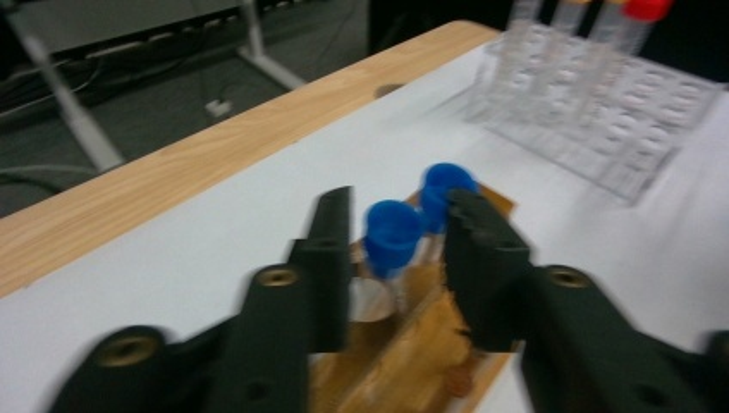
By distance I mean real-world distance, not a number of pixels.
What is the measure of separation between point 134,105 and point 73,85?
28.7cm

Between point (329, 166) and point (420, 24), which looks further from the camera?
point (420, 24)

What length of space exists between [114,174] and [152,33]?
187.4 cm

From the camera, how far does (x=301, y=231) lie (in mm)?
253

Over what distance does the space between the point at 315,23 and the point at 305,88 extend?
6.177 feet

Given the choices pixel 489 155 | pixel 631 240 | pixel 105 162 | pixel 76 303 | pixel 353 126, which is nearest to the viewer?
pixel 76 303

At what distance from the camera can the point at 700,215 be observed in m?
0.276

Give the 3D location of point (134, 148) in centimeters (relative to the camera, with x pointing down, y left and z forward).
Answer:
(-20.0, 78.6, 127.1)

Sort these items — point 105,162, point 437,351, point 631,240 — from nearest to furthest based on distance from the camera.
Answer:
point 437,351, point 631,240, point 105,162

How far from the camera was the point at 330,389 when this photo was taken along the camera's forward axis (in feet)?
0.335

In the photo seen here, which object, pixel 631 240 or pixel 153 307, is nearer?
pixel 153 307

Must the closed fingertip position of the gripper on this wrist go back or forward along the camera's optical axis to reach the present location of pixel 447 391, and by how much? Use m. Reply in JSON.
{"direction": "forward", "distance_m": 0.058}

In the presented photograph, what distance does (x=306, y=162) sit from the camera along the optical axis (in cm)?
30.2

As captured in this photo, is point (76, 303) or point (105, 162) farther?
point (105, 162)

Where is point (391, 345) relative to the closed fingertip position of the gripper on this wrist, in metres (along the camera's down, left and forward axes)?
(0.036, 0.001, 0.003)

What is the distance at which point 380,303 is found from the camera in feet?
0.388

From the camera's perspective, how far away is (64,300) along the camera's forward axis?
0.211 m

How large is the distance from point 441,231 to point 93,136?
151.1 cm

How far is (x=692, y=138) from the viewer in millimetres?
343

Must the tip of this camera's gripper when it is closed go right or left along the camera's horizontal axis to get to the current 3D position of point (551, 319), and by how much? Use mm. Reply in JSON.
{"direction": "right", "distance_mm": 21}

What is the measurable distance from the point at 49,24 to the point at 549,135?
5.038 ft

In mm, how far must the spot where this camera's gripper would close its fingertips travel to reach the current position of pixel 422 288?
27

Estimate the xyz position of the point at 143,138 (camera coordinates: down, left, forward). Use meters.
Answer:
(-0.243, 0.781, 1.311)

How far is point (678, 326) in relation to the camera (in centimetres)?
21.4

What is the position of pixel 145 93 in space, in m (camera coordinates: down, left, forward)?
(-0.462, 0.893, 1.510)

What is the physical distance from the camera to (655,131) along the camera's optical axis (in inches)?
9.72
